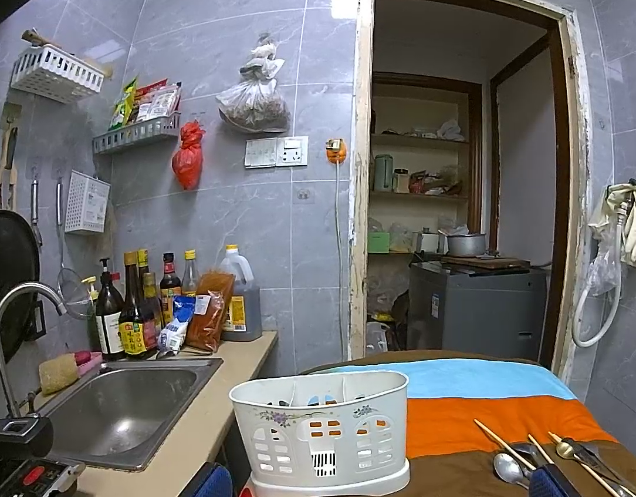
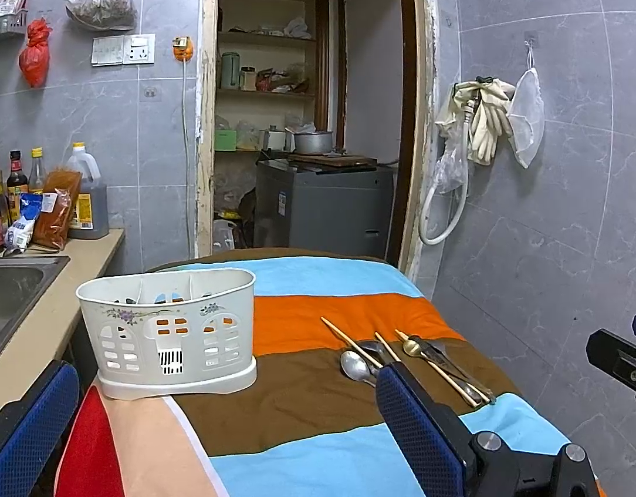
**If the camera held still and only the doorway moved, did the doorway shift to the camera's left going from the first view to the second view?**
yes

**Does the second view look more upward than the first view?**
no

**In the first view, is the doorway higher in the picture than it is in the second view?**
no

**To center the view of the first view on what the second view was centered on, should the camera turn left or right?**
right

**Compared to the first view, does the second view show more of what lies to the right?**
yes

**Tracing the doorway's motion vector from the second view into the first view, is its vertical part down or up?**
down

